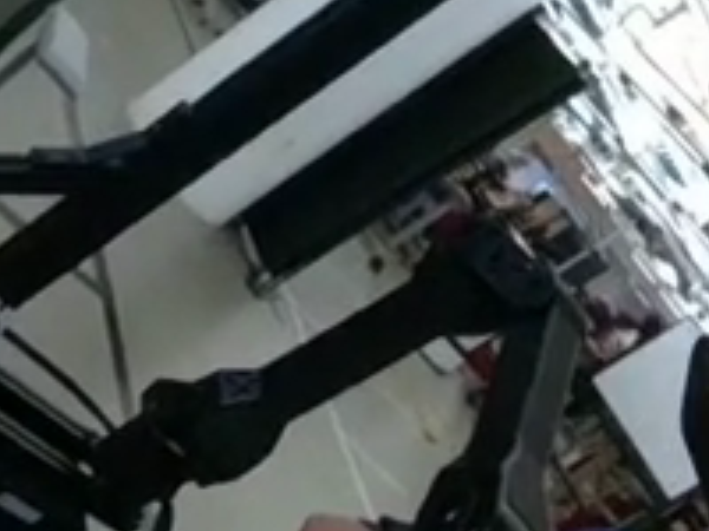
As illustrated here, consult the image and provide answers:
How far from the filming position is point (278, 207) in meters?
4.939

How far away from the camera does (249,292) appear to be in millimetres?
4827

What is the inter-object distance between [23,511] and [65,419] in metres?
0.086

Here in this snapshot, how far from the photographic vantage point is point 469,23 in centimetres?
456.6

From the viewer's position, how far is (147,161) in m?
0.742

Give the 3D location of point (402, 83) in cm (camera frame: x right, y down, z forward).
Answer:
(17.9, -74.2, 468.1)

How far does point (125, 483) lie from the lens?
951mm

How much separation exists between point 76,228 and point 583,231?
188.00 inches

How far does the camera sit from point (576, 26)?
213.33 inches

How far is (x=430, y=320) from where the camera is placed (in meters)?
0.816

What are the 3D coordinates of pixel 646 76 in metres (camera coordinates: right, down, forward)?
(1.286, -0.856, 5.305)

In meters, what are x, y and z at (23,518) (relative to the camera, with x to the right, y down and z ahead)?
(-0.269, 0.205, 0.916)

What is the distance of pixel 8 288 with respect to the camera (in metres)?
0.775

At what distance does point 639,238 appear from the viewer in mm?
5330
